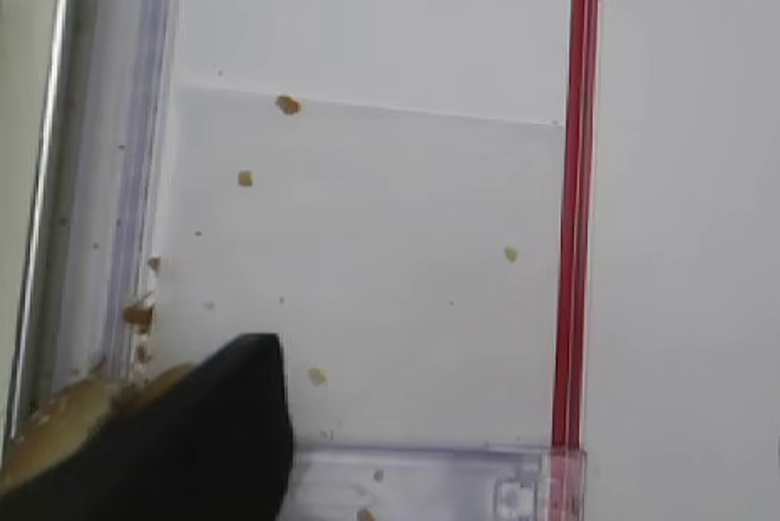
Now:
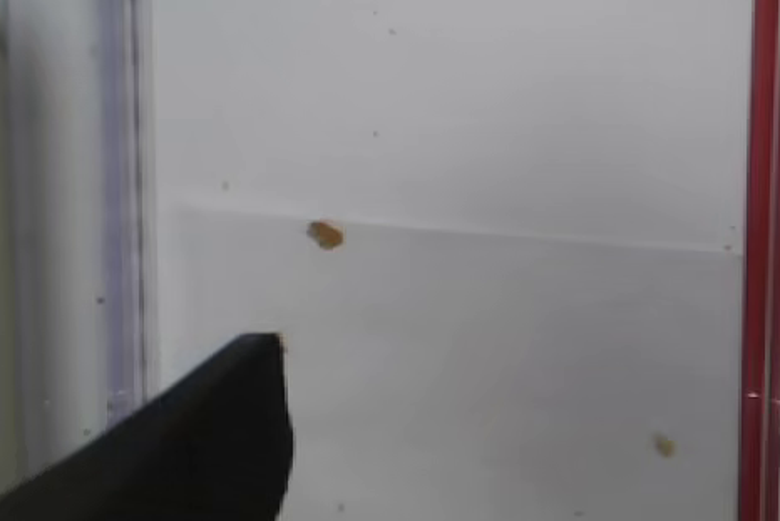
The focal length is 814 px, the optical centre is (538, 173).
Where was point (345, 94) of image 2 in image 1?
[308, 16]
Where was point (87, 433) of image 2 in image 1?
[100, 240]
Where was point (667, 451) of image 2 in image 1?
[512, 258]
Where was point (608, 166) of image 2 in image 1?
[479, 68]
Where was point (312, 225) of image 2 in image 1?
[279, 98]
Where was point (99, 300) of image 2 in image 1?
[120, 147]
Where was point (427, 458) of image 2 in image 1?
[347, 262]
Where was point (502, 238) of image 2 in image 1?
[408, 113]
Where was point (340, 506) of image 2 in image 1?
[281, 297]
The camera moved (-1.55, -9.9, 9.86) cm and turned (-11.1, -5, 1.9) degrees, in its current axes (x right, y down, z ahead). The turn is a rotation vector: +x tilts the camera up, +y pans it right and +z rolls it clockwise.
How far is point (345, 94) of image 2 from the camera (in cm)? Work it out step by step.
Same point in image 1: (308, 16)
Lens distortion: small
Corrected for the turn = (308, 16) rotated by (11.1, 5, -1.9) degrees = (365, -144)
Disparity in y = -144 - 94 = -238 px
Pixels from centre = -144 - 173 = -317 px
Depth = (focal length * move down - pixels from centre * move ahead) / disparity = (814 * (-9.9) - (-317) * 9.86) / (-238) = (-8058.6 - (-3125.62)) / (-238) = -4932.98 / (-238) = 20.7 cm
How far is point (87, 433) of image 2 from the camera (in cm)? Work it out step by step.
Same point in image 1: (100, 240)
Lens distortion: small
Corrected for the turn = (100, 240) rotated by (11.1, 5, -1.9) degrees = (187, 95)
Disparity in y = 95 - 433 = -338 px
Pixels from centre = 95 - 173 = -78 px
Depth = (focal length * move down - pixels from centre * move ahead) / disparity = (814 * (-9.9) - (-78) * 9.86) / (-338) = (-8058.6 - (-769.08)) / (-338) = -7289.52 / (-338) = 21.6 cm
